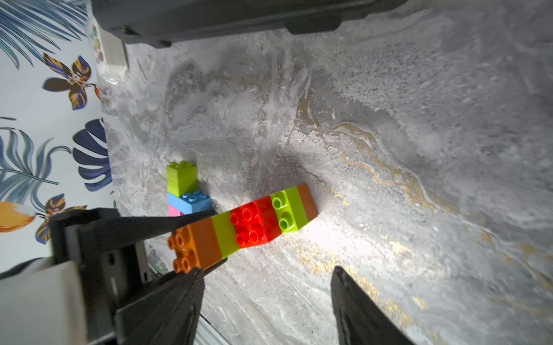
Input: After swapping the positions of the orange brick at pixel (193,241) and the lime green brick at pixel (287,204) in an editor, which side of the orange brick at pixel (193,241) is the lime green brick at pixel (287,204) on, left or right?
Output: Left.
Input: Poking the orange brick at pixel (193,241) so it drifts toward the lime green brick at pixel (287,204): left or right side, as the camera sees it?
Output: Left.
